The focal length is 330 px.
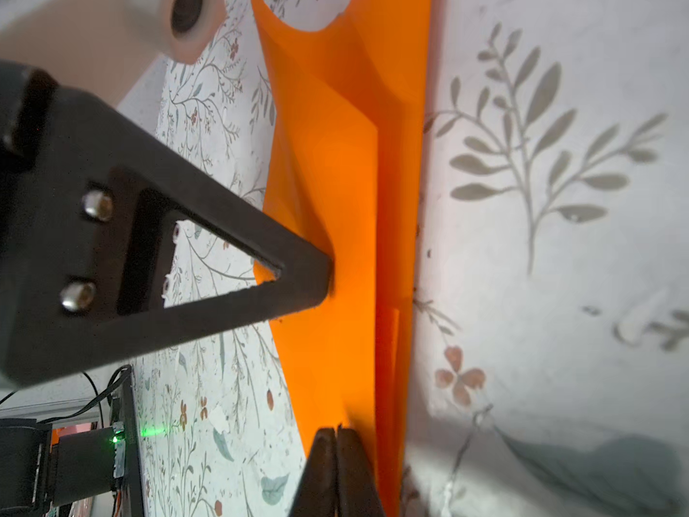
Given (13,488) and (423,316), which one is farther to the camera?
(13,488)

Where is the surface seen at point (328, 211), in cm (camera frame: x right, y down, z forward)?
(-0.6, -1.5, 11.1)

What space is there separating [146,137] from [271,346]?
97 millimetres

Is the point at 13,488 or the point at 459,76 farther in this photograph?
the point at 13,488

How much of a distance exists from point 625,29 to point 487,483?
0.294ft

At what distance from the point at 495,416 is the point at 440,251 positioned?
3.8 centimetres

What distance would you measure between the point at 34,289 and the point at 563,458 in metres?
0.112

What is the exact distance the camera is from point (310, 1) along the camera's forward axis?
15.2 centimetres

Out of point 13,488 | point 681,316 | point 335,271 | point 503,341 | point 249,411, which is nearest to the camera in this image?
point 681,316

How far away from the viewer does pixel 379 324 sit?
0.310 ft

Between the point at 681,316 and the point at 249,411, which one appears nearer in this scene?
the point at 681,316

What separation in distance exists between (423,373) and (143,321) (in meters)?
0.073

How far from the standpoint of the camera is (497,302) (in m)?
0.074

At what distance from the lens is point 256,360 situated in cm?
15.9

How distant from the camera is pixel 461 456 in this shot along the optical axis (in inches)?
3.04

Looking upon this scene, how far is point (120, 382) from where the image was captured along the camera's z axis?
0.398 m

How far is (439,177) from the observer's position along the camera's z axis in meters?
0.089

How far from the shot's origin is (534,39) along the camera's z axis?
0.074 metres

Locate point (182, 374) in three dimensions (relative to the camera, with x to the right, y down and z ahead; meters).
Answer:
(-0.127, 0.085, 0.250)

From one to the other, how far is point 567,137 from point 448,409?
6.3 cm

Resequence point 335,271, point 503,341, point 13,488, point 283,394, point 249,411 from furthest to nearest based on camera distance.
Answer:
point 13,488 > point 249,411 > point 283,394 > point 335,271 > point 503,341

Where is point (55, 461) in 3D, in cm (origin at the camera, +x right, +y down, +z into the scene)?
(-28.0, 18.5, 30.6)

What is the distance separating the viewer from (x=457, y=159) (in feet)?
0.280
